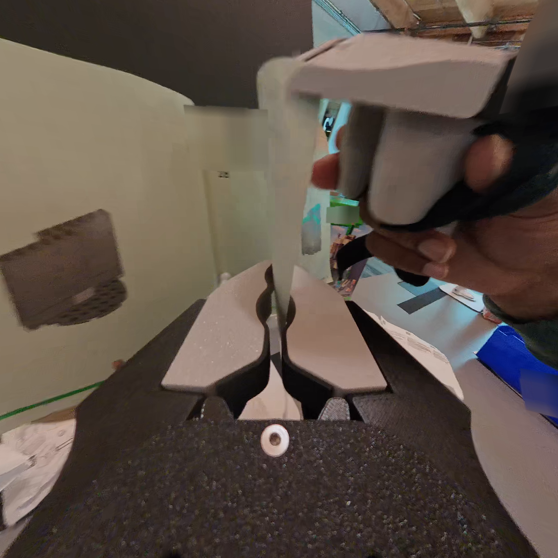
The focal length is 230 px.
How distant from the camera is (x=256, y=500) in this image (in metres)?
0.041

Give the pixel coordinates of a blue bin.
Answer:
[513,359]

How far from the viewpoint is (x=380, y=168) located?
8.9cm

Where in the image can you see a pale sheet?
[284, 211]

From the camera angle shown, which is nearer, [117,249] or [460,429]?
[460,429]

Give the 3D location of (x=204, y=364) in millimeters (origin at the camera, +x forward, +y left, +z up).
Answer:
(69, 22, -25)

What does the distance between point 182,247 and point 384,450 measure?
159mm

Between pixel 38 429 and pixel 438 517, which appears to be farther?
pixel 38 429

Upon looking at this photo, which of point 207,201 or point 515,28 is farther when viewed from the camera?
point 515,28

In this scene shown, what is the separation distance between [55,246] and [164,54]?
135 mm

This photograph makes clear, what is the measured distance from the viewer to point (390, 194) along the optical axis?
0.094 metres

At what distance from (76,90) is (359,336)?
0.562 ft

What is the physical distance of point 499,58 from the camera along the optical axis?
63 millimetres

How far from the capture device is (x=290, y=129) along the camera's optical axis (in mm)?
76

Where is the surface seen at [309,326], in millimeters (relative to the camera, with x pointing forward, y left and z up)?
(83, -11, -17)

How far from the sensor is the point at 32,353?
0.119 meters

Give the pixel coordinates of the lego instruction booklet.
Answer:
[416, 348]

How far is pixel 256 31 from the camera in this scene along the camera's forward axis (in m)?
0.198

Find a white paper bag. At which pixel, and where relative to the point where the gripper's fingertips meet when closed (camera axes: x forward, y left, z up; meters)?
(27,462), offset (0.067, 0.225, -0.174)

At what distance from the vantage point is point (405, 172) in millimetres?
87

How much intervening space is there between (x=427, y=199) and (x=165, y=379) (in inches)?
4.47
